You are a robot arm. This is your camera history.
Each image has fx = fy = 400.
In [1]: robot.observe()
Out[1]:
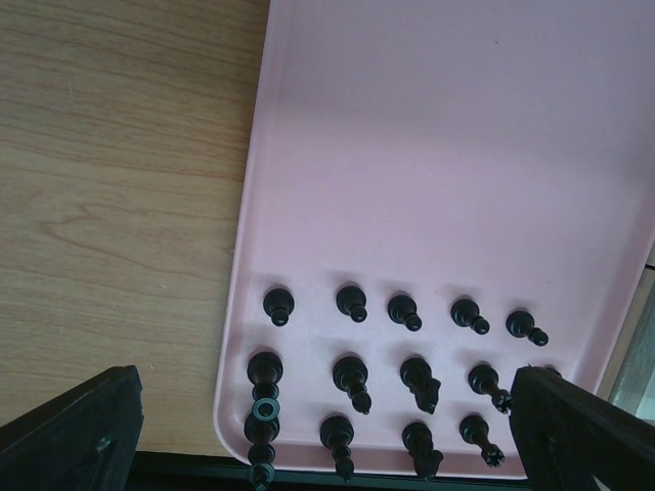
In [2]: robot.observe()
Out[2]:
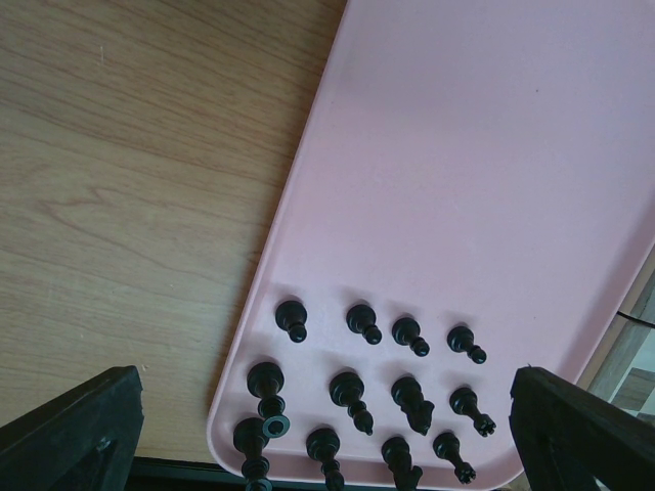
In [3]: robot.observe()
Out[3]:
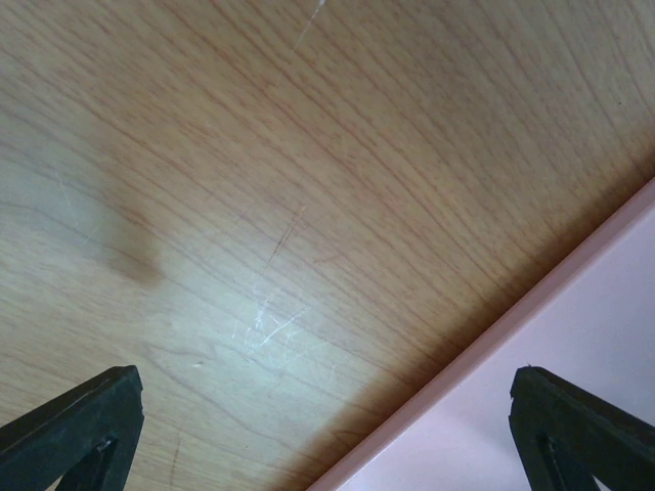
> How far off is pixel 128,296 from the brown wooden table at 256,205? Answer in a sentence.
My estimate is 46 mm.
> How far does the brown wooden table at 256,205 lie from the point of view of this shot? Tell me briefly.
111 mm from the camera.
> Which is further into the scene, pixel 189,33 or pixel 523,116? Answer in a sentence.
I'd go with pixel 523,116.
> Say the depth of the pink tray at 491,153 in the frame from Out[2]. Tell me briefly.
203 mm from the camera.
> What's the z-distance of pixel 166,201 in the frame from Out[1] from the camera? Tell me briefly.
Roughly 191 mm from the viewpoint.
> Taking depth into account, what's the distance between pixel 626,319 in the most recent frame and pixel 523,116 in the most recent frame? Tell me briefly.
About 111 mm.
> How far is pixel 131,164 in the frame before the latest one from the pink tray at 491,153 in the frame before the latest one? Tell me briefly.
Around 170 mm, point to point.
